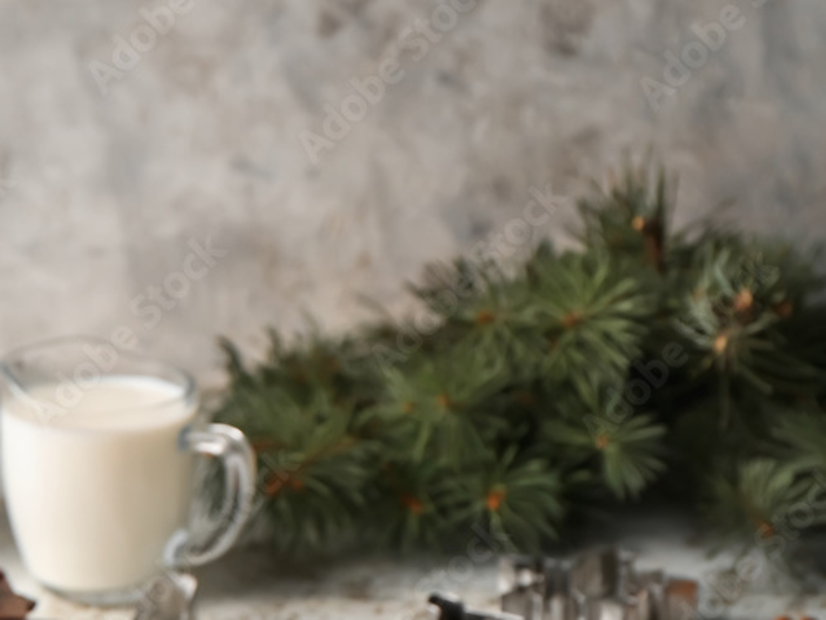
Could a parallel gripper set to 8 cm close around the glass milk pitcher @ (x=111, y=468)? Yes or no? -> no
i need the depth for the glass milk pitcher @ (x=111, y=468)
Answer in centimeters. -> 98.4
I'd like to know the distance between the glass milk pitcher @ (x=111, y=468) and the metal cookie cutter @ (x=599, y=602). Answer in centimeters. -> 19.1
